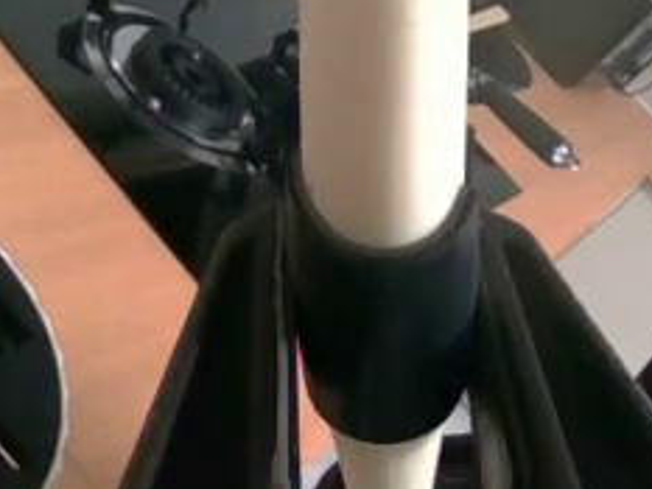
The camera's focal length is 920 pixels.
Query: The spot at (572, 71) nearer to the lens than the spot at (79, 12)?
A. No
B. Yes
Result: A. No
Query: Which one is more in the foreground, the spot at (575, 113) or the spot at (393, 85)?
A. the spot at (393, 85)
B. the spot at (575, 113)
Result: A. the spot at (393, 85)
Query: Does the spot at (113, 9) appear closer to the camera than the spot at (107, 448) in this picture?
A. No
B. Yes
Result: A. No
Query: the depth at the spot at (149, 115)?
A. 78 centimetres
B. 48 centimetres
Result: A. 78 centimetres
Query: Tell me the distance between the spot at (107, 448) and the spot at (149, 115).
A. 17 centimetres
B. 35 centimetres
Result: B. 35 centimetres
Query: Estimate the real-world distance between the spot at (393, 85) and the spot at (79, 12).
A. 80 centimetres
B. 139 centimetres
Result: A. 80 centimetres
